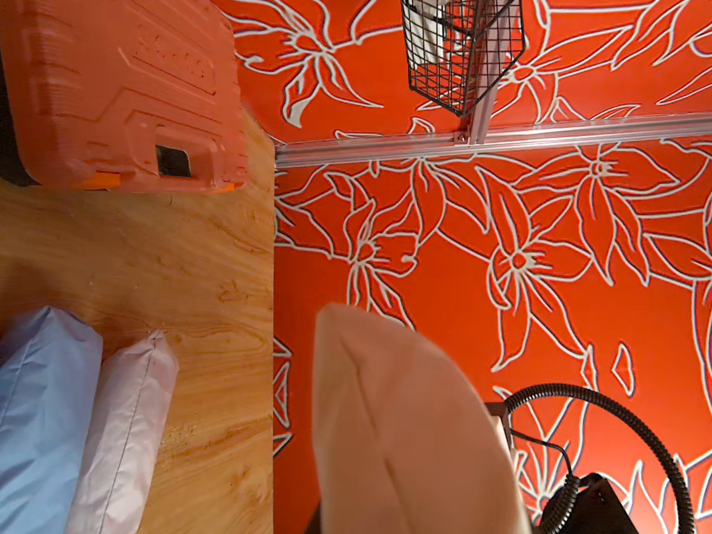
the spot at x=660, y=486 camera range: 632 mm.
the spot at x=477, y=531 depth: 64 mm.
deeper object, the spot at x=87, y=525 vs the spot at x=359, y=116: The spot at x=359, y=116.
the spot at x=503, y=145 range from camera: 787 mm.
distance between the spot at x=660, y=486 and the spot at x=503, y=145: 647 mm.
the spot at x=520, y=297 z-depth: 738 mm.
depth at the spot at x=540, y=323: 721 mm.
